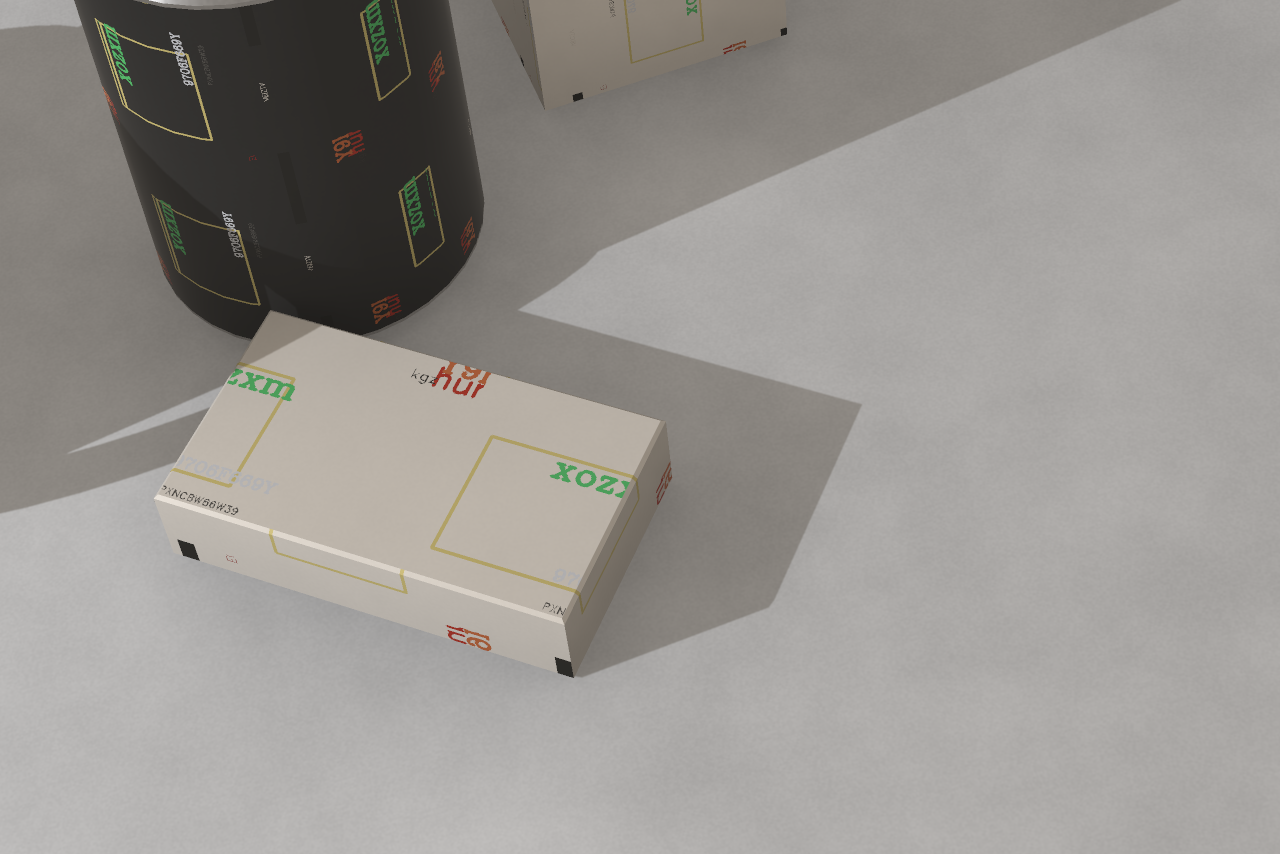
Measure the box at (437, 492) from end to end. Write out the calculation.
Actual size: about 9.3 cm
Opposite edges: (203, 419), (633, 553)
Size in the image = sqrt((633 - 203)^2 + (553 - 419)^2) = 450 px
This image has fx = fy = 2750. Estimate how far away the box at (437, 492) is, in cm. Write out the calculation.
Distance = focal length * actual size / size in the image = 2750 * 9.3 / 450 = 56.8 cm
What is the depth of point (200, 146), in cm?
54.7
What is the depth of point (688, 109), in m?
0.635
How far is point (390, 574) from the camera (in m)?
0.539
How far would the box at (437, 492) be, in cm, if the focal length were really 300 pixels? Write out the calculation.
Distance = focal length * actual size / size in the image = 300 * 9.3 / 450 = 6.2 cm
